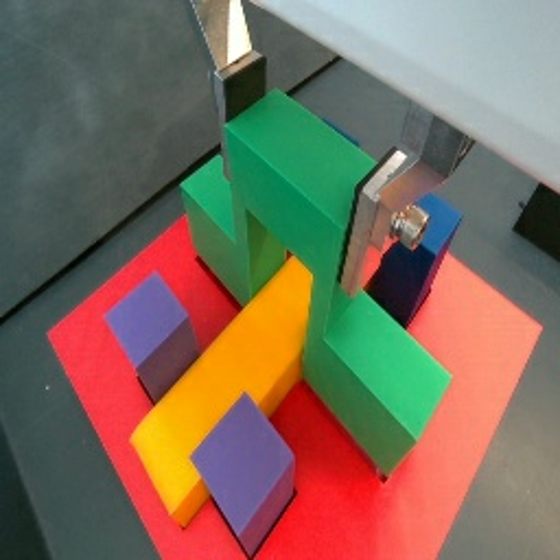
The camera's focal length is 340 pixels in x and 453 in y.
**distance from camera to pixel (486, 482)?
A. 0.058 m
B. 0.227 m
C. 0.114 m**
B

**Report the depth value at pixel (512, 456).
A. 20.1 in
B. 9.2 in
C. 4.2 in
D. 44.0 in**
B

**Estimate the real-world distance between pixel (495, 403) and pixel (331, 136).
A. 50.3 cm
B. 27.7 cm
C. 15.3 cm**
C

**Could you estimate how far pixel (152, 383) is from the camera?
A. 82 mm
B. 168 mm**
B

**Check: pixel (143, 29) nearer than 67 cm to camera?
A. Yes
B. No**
A

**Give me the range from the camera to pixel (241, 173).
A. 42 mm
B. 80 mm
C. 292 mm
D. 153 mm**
D

